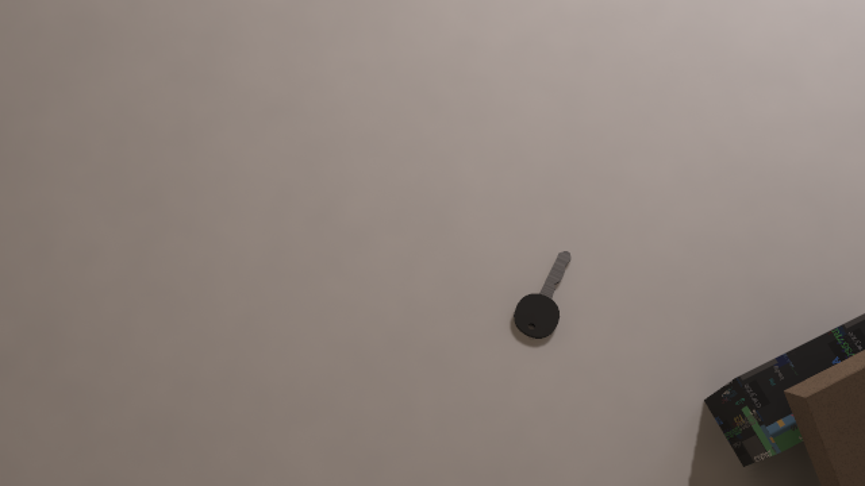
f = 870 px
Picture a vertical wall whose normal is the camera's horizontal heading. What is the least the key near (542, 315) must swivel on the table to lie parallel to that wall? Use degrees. 54 degrees
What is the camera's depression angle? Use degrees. 68 degrees
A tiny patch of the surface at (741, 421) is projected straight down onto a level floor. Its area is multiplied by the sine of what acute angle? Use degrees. 0 degrees
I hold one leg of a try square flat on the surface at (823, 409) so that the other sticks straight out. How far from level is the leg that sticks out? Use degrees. 65 degrees
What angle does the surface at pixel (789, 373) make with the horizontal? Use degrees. 0 degrees
